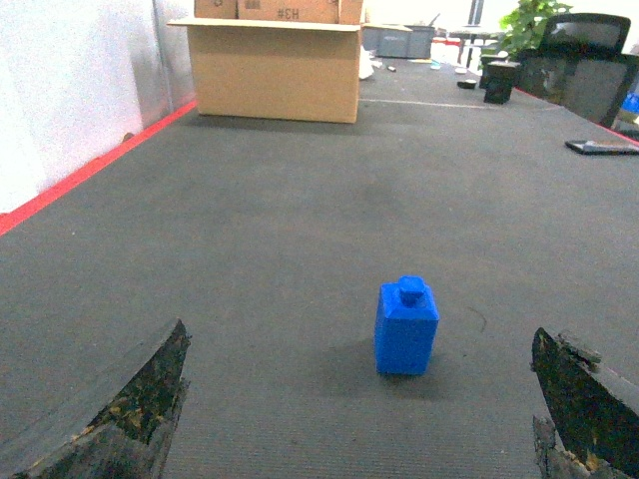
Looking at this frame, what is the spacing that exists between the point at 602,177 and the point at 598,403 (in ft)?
3.154

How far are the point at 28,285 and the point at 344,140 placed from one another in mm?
732

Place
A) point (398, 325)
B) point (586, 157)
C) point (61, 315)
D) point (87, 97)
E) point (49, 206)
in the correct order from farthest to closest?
point (586, 157) → point (87, 97) → point (49, 206) → point (61, 315) → point (398, 325)

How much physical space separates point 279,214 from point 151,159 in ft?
1.237

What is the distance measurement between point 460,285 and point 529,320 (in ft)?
0.277

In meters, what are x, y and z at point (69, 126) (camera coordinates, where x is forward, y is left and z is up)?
(0.765, 0.495, 0.235)

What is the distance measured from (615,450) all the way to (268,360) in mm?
332

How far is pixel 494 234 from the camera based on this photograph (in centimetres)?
61.3

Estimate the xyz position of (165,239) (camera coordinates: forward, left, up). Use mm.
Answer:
(563, 229, 15)

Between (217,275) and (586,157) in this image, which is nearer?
(217,275)

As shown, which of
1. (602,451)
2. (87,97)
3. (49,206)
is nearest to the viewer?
(602,451)

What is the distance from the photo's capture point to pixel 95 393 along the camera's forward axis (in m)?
0.071

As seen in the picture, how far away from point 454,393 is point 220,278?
11.39 inches

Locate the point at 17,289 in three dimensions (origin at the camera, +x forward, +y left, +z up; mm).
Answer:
(456, 354, -46)

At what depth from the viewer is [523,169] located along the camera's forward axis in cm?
88.0

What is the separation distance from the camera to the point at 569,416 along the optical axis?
0.085 meters

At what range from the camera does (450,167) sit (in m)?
0.866

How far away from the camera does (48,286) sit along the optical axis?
0.462m

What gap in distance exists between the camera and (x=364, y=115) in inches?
49.19

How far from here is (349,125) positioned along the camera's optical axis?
3.700 ft

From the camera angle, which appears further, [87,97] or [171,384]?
[87,97]

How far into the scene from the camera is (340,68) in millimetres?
1058

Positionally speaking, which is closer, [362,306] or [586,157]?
[362,306]
